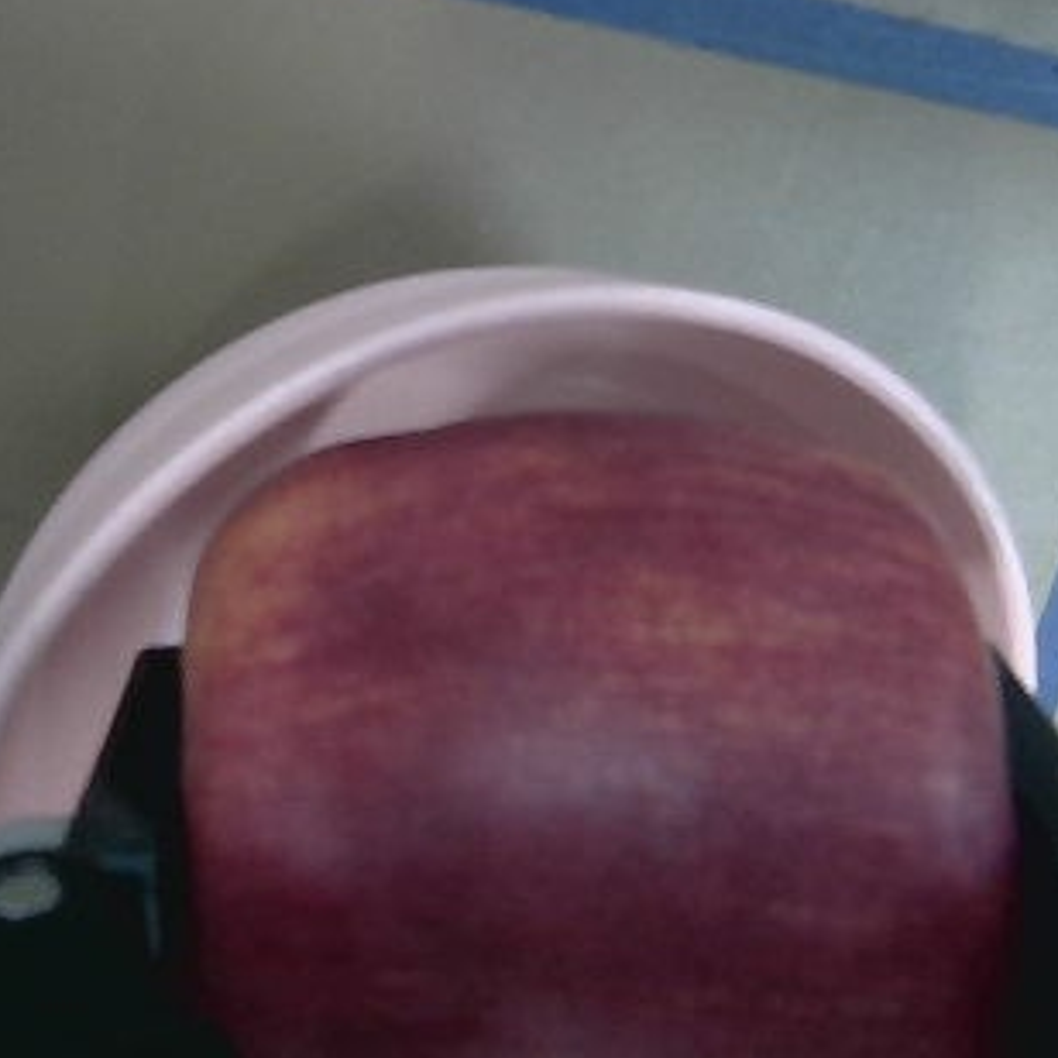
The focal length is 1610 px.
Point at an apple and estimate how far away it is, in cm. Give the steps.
Pixel: (599, 808)
Edges: (187, 790), (1004, 790)
Span in pixels = 1004 − 187 = 817 px
Physical span ≈ 6.3 cm
Distance = focal length × physical span / span in pixels = 1610 × 6.3 / 817 = 12.4 cm
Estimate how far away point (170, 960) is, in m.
0.119
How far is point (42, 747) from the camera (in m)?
0.184
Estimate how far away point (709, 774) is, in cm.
11.9
